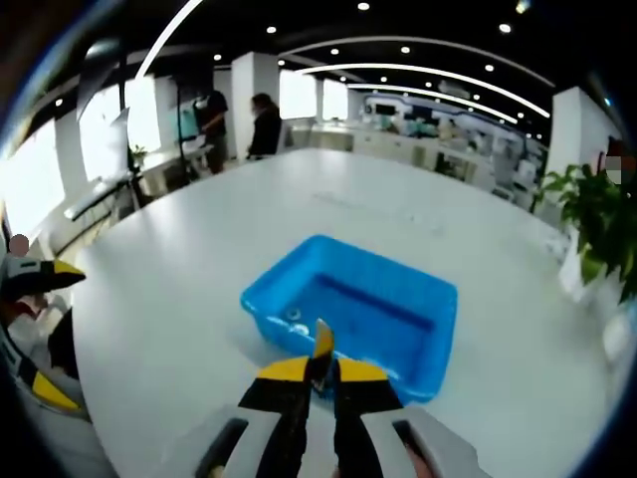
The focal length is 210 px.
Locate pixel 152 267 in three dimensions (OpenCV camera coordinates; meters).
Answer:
(-0.275, 0.024, 0.263)

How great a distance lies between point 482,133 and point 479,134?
9.1cm

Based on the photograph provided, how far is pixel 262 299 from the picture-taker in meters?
0.182

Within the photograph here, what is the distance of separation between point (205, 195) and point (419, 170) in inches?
31.15

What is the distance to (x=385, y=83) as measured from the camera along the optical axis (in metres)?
3.871

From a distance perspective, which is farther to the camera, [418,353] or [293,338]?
[418,353]

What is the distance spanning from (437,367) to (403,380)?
4.7cm

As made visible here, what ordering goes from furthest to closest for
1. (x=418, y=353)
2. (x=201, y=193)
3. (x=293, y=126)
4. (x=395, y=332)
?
(x=293, y=126), (x=201, y=193), (x=395, y=332), (x=418, y=353)

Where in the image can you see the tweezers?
(322,345)

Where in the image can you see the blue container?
(388, 330)

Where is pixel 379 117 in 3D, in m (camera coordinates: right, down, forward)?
(1.363, -3.158, 4.013)

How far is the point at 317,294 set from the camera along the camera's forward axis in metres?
0.236

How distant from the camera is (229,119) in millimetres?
3084

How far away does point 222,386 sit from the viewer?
0.467 ft

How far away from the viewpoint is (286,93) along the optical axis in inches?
143.45

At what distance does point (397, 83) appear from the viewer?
12.075ft

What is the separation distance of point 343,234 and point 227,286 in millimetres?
197

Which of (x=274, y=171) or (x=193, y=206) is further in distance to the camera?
(x=274, y=171)

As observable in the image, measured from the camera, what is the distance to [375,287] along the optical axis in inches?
8.80
